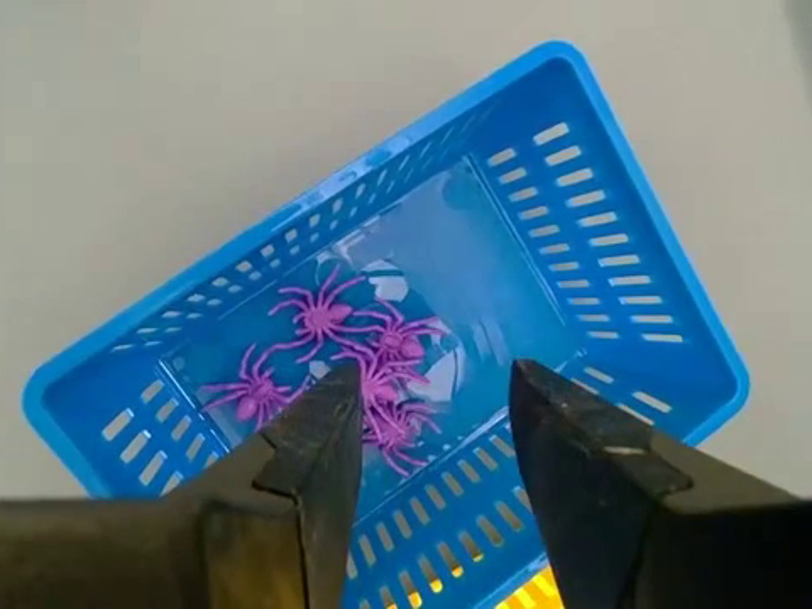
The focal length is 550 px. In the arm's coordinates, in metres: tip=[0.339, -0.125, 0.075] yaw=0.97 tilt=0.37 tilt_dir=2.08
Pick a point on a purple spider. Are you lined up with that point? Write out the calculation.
Purple spider: pixel (322, 315)
Spot straight below the gripper: (371, 350)
Offset right in the image ≈ -0.017 m
Offset up in the image ≈ 0.012 m
Image right, in the arm's axes = (cos(yaw), sin(yaw)) = (cos(0.97), sin(0.97)) = (0.565, 0.825)
Image up, in the arm's axes = (-sin(yaw), cos(yaw)) = (-0.825, 0.565)
Move = offset right × image right + offset up × image up = -0.017 × (0.565, 0.825) + 0.012 × (-0.825, 0.565) = (-0.020, -0.007) m
Goal = tip + move = (0.339, -0.125) + (-0.020, -0.007) = (0.319, -0.132) m
Length of the move = √((-0.020)² + (-0.007)²) = 0.021 m
Lined up (within 0.02 m)? 0.021 ≥ 0.02, so no
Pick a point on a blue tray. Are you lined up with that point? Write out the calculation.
Blue tray: pixel (494, 219)
Spot straight below the gripper: (371, 350)
Offset right in the image ≈ 0.043 m
Offset up in the image ≈ 0.045 m
Image right, in the arm's axes = (cos(yaw), sin(yaw)) = (cos(0.97), sin(0.97)) = (0.565, 0.825)
Image up, in the arm's axes = (-sin(yaw), cos(yaw)) = (-0.825, 0.565)
Move = offset right × image right + offset up × image up = 0.043 × (0.565, 0.825) + 0.045 × (-0.825, 0.565) = (-0.013, 0.061) m
Goal = tip + move = (0.339, -0.125) + (-0.013, 0.061) = (0.326, -0.064) m
Length of the move = √((-0.013)² + 0.061²) = 0.062 m
Lined up (within 0.02 m)? 0.062 ≥ 0.02, so no
